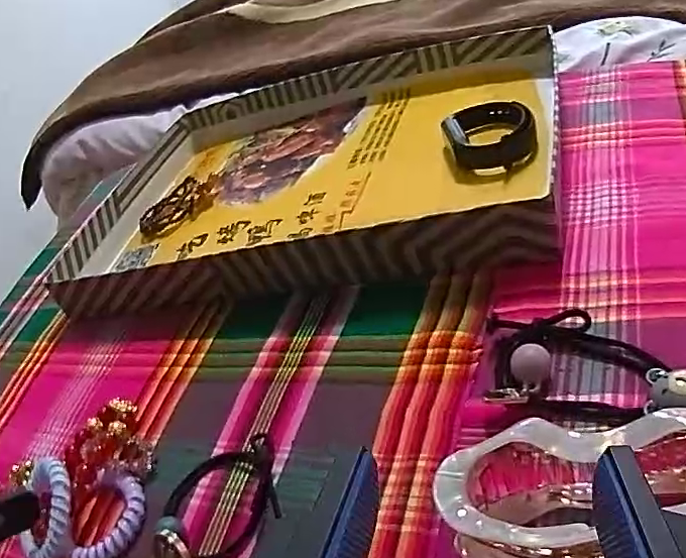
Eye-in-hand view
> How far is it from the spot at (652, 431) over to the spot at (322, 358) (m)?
~0.158 m
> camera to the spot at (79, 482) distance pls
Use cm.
That's 27.2 cm.
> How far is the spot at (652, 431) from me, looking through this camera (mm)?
152 mm from the camera.
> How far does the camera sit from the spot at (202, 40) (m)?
Approximately 0.948 m.
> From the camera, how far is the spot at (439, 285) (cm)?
That's 28.6 cm.
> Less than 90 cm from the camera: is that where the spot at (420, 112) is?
Yep.
